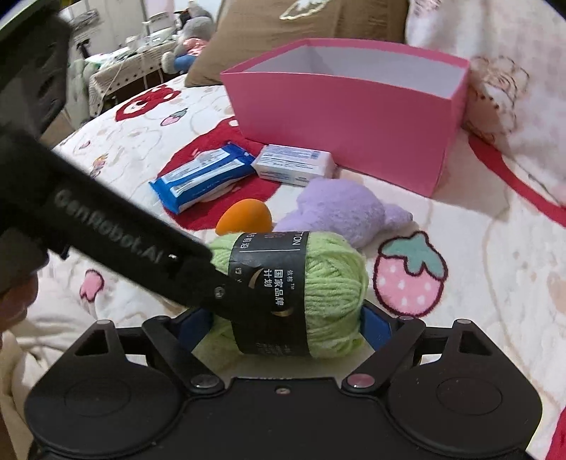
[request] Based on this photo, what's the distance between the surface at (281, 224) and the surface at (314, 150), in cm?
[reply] About 12.2 cm
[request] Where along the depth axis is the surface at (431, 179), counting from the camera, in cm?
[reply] About 21.8 cm
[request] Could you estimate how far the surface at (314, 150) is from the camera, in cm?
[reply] About 28.7 cm
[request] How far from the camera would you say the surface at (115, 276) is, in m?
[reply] About 0.233 m
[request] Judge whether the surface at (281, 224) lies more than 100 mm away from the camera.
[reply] Yes
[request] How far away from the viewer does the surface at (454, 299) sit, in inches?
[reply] About 6.5 in
